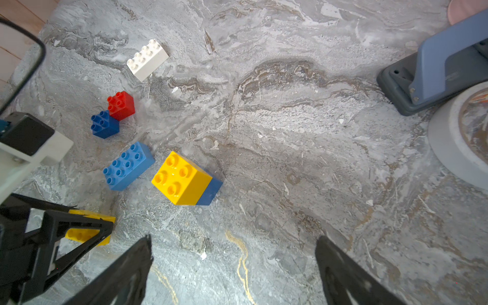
Only counting the approach direction, the light blue oblong brick is forward of the fingertip plane by 137 millimeters.
For the fingers to line up with the light blue oblong brick, the hand should shift 147 millimeters to the left.
